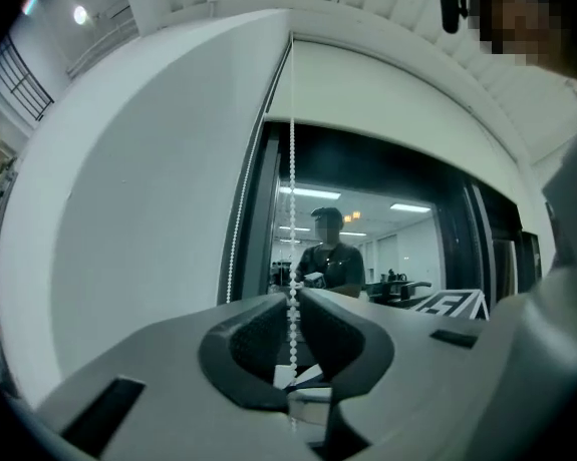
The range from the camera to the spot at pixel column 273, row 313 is 0.086m.
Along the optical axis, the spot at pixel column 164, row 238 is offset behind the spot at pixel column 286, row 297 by 0.031m.
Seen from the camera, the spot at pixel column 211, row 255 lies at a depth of 0.227m.
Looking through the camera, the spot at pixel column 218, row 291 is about 0.247m away.
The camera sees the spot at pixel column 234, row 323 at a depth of 0.059m.
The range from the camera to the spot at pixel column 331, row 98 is 0.331m.
